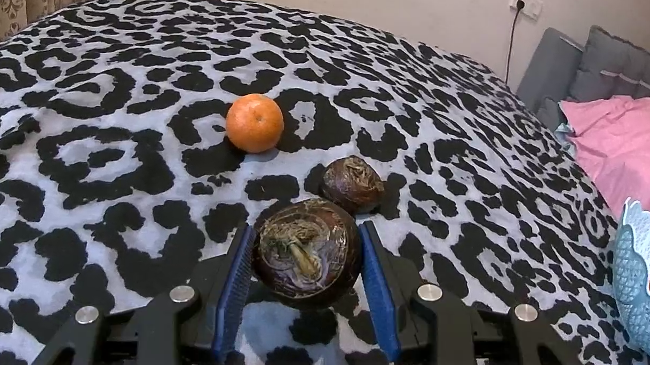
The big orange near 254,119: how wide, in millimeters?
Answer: I'd say 39 millimeters.
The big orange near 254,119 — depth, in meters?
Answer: That's 0.211 meters.
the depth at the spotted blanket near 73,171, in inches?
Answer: Roughly 6.5 inches.
